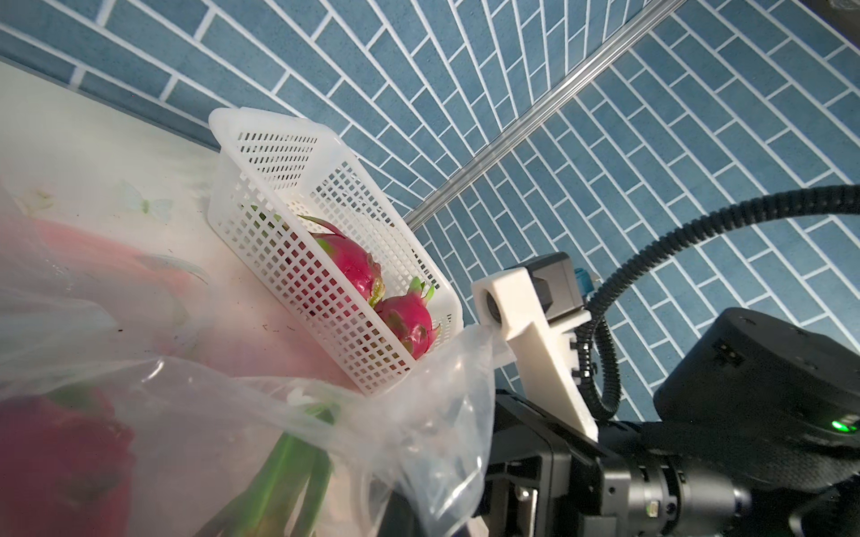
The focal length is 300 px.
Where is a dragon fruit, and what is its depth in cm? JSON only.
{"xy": [404, 314], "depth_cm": 37.2}
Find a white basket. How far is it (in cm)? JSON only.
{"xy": [291, 170], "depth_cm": 42.4}
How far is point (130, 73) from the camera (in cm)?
31.2
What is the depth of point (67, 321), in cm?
19.6
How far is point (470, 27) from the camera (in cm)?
45.1
